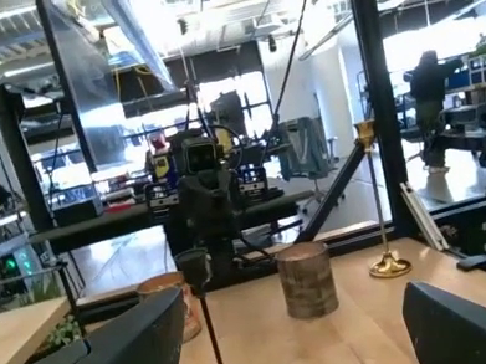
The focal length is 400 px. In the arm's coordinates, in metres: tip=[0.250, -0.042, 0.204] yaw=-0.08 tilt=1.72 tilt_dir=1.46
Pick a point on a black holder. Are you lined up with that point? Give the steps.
Black holder: pixel (213, 336)
Where the gripper would land if it went straight down: below the image
Gap right in the image ~ -0.087 m
Gap up in the image ~ 0.275 m
Image right, in the arm's axes = (cos(yaw), sin(yaw)) = (cos(-0.08), sin(-0.08)) = (0.997, -0.080)
Image up, in the arm's axes = (-sin(yaw), cos(yaw)) = (0.080, 0.997)
Move = gap right * image right + gap up * image up = -0.087 * (0.997, -0.080) + 0.275 * (0.080, 0.997) = (-0.065, 0.281) m
New position = tip + move = (0.250, -0.042) + (-0.065, 0.281) = (0.185, 0.239) m
Distance to move = sqrt((-0.065)**2 + 0.281**2) = 0.288 m
Lined up (within 0.02 m)? 0.288 >= 0.02, so no
